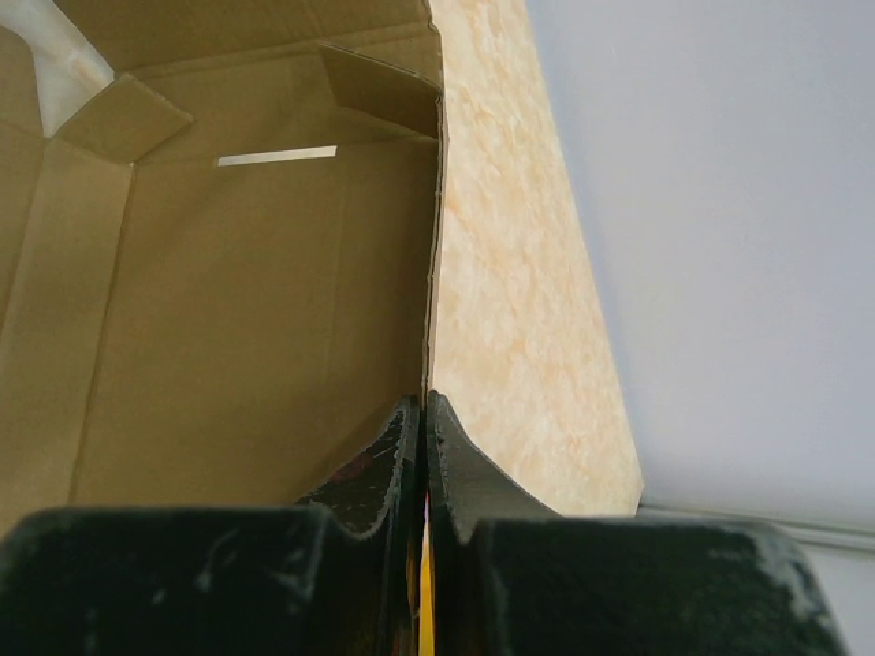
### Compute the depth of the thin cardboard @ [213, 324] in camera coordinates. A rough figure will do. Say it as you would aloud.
one hundred seventy-nine millimetres

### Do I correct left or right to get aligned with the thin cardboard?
left

